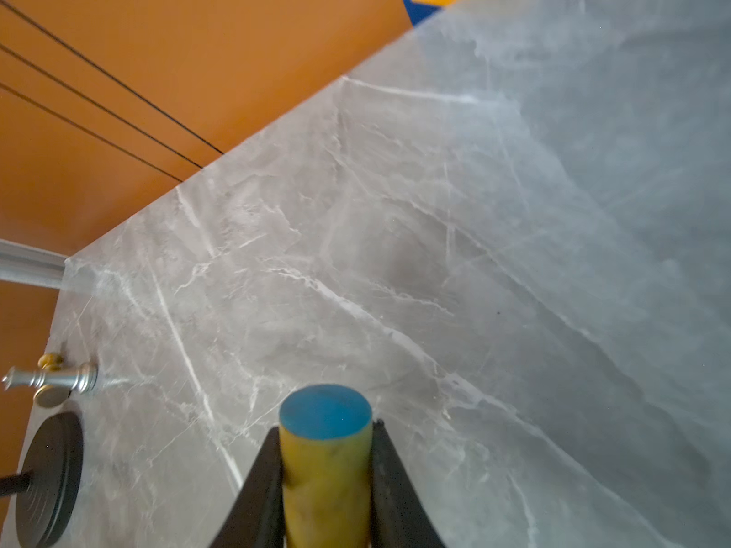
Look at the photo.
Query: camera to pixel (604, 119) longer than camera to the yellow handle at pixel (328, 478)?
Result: yep
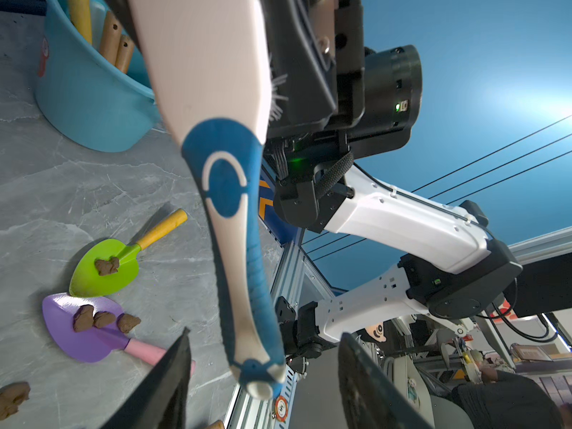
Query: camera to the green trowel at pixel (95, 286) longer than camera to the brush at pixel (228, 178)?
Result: yep
